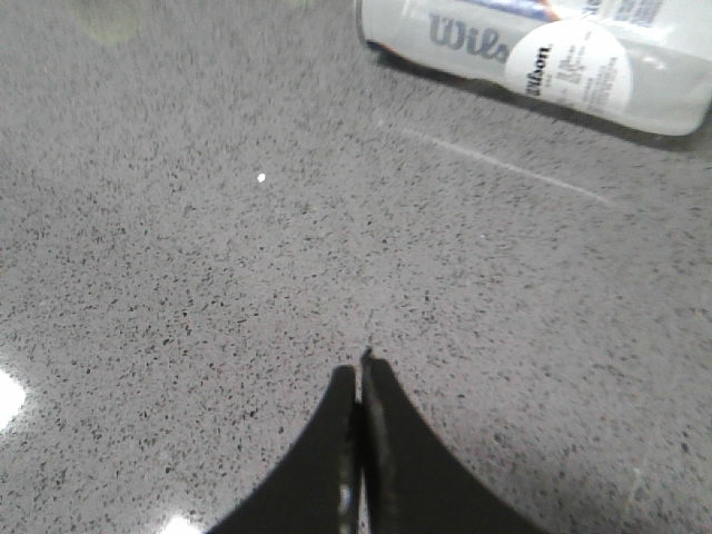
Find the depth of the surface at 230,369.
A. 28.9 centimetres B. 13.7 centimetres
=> A
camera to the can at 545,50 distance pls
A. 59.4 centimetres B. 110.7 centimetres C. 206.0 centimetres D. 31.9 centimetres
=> D
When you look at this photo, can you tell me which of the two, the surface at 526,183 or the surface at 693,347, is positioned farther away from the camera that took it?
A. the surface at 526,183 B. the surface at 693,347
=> A
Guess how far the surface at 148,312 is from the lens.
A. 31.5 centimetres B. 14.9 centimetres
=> A
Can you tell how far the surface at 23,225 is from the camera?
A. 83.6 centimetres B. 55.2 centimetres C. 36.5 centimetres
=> C
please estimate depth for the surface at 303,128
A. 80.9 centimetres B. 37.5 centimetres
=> B
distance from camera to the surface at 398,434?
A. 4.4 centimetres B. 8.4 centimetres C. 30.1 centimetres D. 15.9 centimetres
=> B
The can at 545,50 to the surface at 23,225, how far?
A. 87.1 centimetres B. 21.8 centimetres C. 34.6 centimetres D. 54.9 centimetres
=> C
